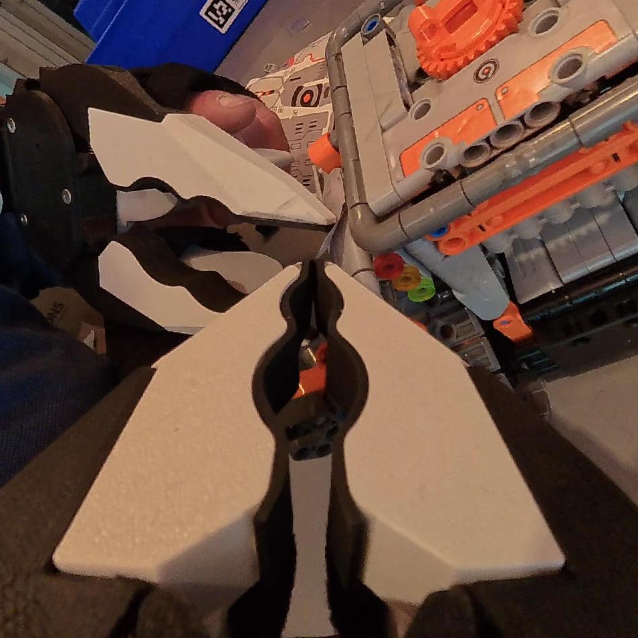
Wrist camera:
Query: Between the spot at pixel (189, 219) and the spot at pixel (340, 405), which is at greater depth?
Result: spot at pixel (189, 219)
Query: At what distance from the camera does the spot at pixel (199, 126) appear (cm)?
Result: 17.0
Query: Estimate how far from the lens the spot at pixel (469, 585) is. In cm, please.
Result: 6.3
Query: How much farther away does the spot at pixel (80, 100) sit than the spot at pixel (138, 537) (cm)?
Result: 12.7
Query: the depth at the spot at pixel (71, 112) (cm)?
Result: 19.8
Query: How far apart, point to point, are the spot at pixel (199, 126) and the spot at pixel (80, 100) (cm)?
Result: 5.6
